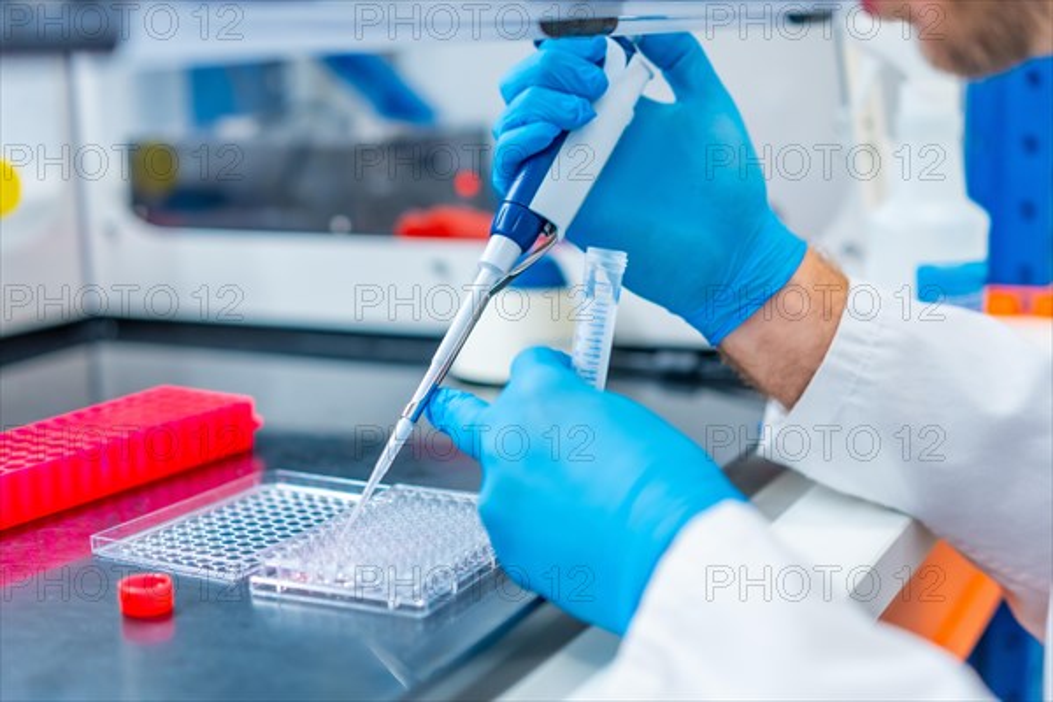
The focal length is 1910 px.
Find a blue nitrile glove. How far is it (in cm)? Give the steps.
Position in the image: (580, 487)
Edge pixels: (460, 392), (657, 564)
Apparent size = √((657 - 460)² + (564 - 392)²) = 262 px
Real size ≈ 11.9 cm
Depth = focal length · real size / apparent size = 1910 · 11.9 / 262 = 86.8 cm
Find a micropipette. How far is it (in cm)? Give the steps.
Position in the image: (529, 229)
Edge pixels: (346, 527), (637, 53)
Apparent size = √((637 - 346)² + (527 - 53)²) = 556 px
Real size ≈ 28.3 cm
Depth = focal length · real size / apparent size = 1910 · 28.3 / 556 = 97.2 cm
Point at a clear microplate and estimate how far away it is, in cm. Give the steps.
Position in the image: (229, 523)
Edge pixels: (92, 551), (358, 488)
Apparent size = √((358 - 92)² + (551 - 488)²) = 273 px
Real size ≈ 14.2 cm
Depth = focal length · real size / apparent size = 1910 · 14.2 / 273 = 99.3 cm
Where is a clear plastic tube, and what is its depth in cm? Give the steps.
Position in the image: (599, 315)
Edge pixels: (590, 383), (606, 250)
Apparent size = √((606 - 590)² + (383 - 250)²) = 134 px
Real size ≈ 6.7 cm
Depth = focal length · real size / apparent size = 1910 · 6.7 / 134 = 95.5 cm
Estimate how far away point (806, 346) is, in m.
1.11
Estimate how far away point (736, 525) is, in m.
0.81
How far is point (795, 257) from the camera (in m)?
1.13
